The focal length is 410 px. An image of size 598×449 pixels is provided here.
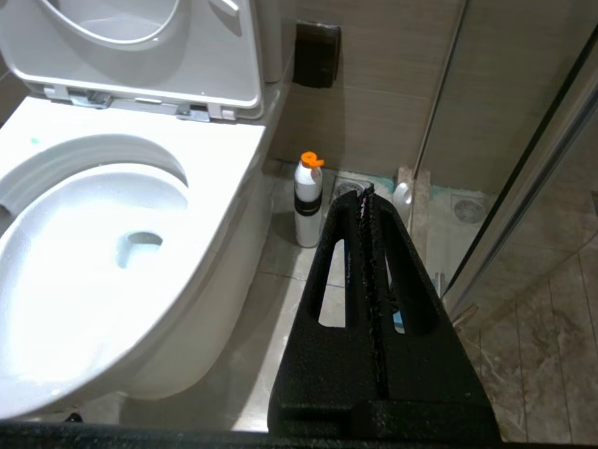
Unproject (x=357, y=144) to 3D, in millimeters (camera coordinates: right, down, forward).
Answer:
(147, -202, 1034)

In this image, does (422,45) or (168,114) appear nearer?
(168,114)

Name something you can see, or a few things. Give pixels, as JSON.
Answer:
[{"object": "glass shower screen", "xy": [555, 135]}]

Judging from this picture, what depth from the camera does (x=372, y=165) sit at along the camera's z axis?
1076 millimetres

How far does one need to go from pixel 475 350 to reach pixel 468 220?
442 millimetres

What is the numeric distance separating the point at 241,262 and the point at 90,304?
0.280 m

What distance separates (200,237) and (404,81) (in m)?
0.595

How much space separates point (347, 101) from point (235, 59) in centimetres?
40.6

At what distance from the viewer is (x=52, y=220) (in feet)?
2.183

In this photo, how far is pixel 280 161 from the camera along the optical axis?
1.134 metres

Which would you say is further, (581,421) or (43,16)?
(581,421)

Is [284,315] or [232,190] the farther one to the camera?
[284,315]

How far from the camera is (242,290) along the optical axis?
873mm

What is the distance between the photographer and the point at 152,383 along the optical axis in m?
0.717

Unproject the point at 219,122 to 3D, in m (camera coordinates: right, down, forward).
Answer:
(-0.128, -0.162, 0.662)

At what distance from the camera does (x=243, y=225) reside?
79.3cm

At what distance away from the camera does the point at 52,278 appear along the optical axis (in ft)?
2.093

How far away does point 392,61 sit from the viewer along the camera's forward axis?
0.854 metres
